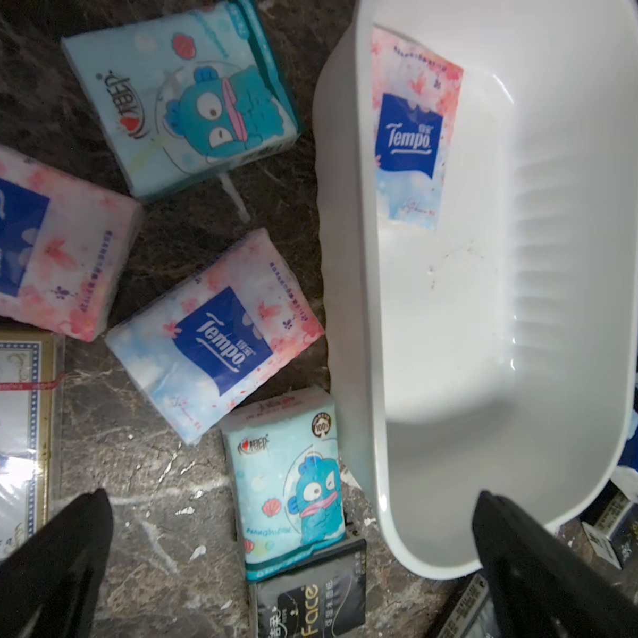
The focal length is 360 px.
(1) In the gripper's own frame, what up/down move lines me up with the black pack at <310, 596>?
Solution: 4.5 in down
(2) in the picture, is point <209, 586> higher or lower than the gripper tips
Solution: Lower
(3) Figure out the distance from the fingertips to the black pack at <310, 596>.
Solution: Around 4.8 in
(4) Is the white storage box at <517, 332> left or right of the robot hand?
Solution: Right
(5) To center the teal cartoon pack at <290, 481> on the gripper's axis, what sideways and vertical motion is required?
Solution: 0.2 in left, 1.9 in down
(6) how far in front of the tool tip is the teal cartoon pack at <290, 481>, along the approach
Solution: Around 1.9 in
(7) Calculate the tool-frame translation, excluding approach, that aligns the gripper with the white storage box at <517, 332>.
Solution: 5.6 in right, 1.2 in down
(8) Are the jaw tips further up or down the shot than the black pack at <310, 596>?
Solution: Up
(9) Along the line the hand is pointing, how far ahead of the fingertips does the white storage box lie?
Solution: Around 5.6 in
